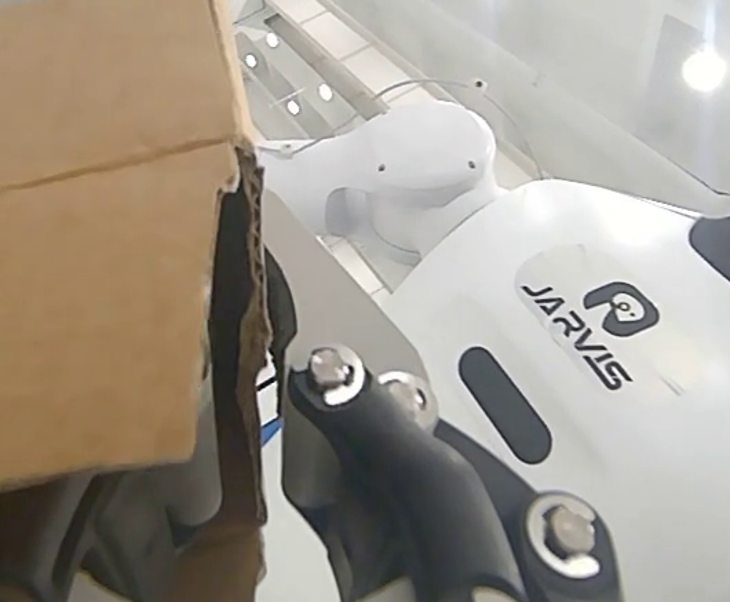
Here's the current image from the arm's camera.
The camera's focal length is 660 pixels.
[request] Compare the depth of pixel 276,599 and pixel 504,55. Which is farther?
[reply] That would be pixel 504,55.
[request] does the camera sit more than 100 centimeters from pixel 477,281
True or false?
[reply] False.
[request] What distance is pixel 536,106 from the camera at? [cm] A rough figure will do.
[reply] Roughly 550 centimeters.
[request] What's the depth of pixel 457,525 in this frame? [cm] A rough figure will do.
[reply] Depth: 8 centimeters.
[request] Is it more than 60 centimeters from the camera to pixel 683,473? True or false?
[reply] False.
[request] How far from pixel 584,2 is pixel 276,599? [cm] A rough figure will do.
[reply] They're about 511 centimeters apart.
[request] quick q: pixel 584,2 under 1000 centimeters from the cam? True or false?
[reply] True.
